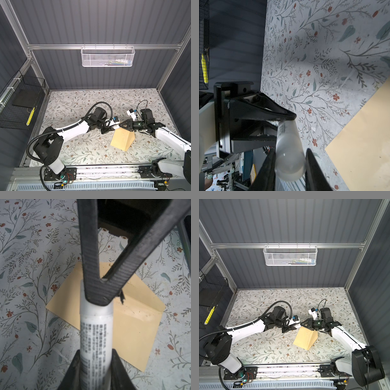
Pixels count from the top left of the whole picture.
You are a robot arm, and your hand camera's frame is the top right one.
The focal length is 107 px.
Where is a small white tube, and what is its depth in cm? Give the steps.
Position in the image: (289, 149)
Edges: (275, 150), (303, 151)
Size in the image = √((303 − 275)² + (151 − 150)²) = 28 px
True size ≈ 2.2 cm
Depth = focal length × true size ÷ size in the image = 107 × 2.2 ÷ 28 = 8.4 cm
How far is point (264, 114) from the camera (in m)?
0.13
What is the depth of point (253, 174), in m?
0.77
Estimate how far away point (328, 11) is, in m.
0.24
